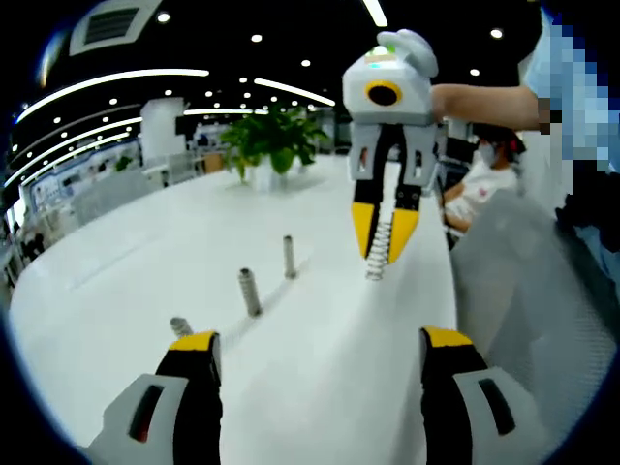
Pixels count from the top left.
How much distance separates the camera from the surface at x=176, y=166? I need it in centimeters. around 236.6 cm
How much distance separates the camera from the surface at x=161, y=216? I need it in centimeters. around 48.4 cm
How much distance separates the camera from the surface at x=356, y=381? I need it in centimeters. around 14.2 cm
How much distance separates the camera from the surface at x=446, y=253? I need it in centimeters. around 32.2 cm
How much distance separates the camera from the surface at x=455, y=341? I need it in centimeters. around 7.4 cm
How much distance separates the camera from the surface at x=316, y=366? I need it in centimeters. around 15.7 cm
